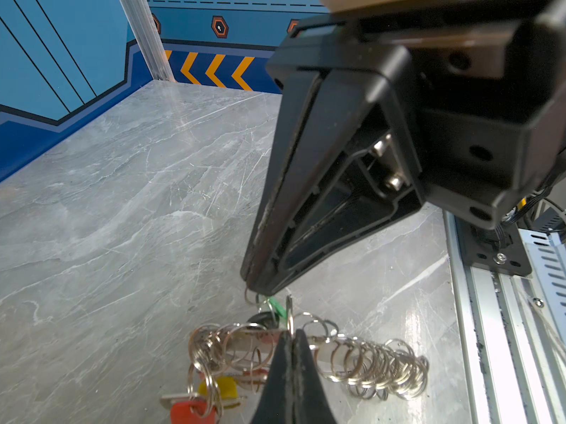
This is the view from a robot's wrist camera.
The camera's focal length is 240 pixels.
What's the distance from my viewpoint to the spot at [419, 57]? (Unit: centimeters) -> 6.7 centimeters
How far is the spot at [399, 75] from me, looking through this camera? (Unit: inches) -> 2.5 inches
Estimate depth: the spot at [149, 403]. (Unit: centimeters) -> 22.1 centimeters
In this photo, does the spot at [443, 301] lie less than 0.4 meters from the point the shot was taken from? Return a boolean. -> true
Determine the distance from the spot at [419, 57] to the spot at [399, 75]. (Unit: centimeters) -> 1.1 centimeters
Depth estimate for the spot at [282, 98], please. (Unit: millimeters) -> 94 millimeters
